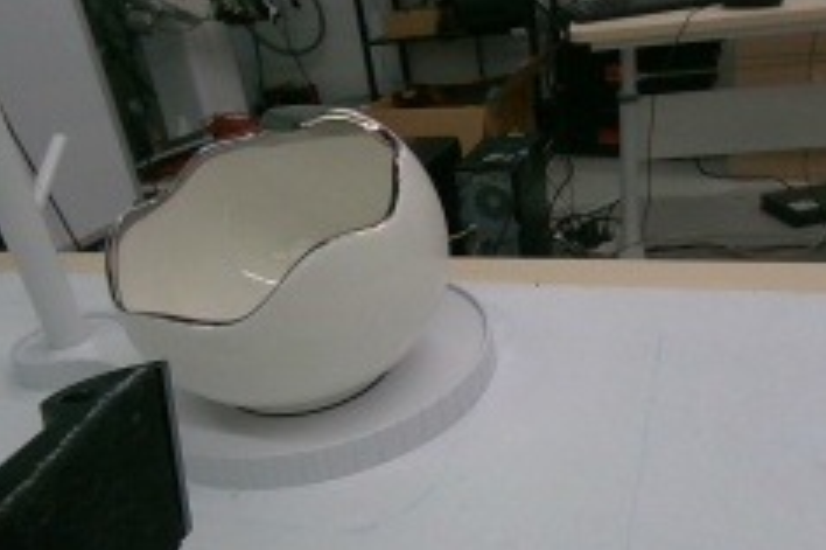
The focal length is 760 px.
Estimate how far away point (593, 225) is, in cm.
207.2
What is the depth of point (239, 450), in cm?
29.4
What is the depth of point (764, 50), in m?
2.206
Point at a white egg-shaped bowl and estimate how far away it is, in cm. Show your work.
Pixel: (295, 317)
Edges: (120, 316), (445, 227)
Size in pixels = √((445 - 120)² + (316 - 227)²) = 337 px
Real size ≈ 12.4 cm
Distance = focal length · real size / size in pixels = 760 · 12.4 / 337 = 28.0 cm
